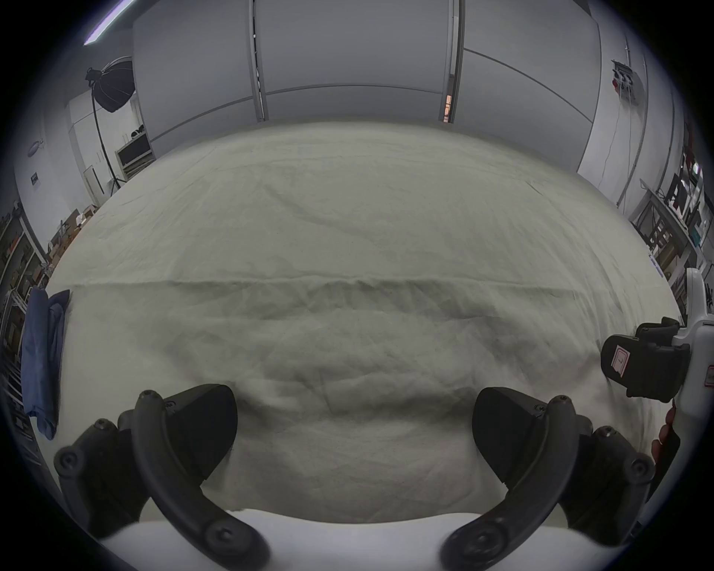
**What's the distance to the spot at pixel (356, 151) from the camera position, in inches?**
I'd say 8.8 in.

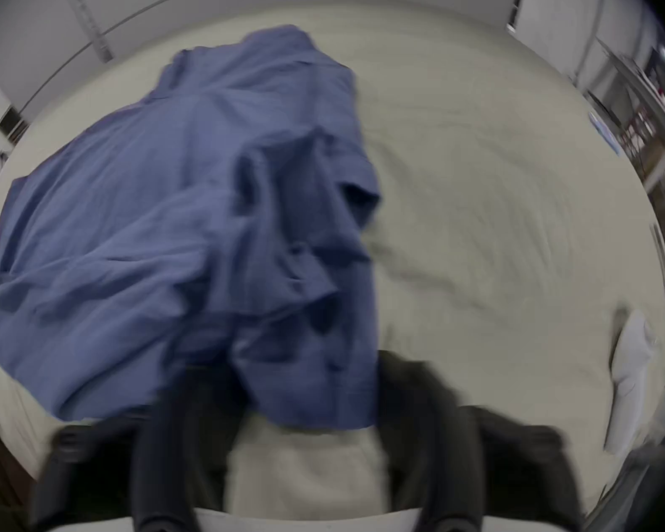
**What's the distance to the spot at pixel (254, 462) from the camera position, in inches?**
I'd say 3.2 in.

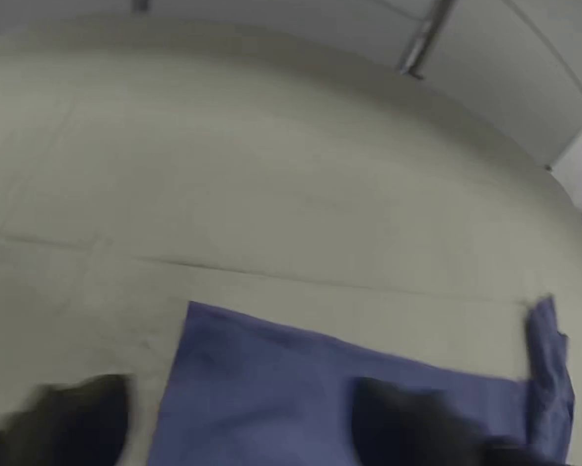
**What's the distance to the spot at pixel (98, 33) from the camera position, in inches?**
I'd say 13.8 in.

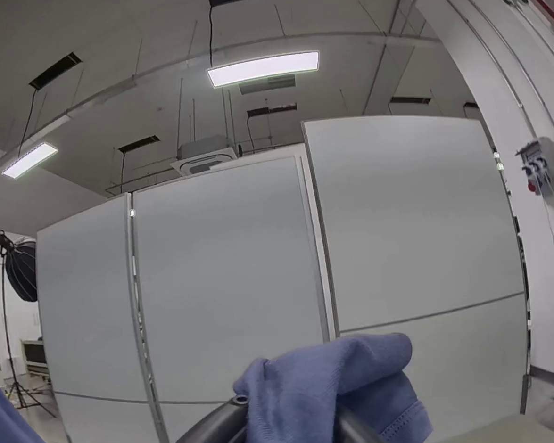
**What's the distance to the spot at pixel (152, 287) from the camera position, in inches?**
I'd say 51.2 in.

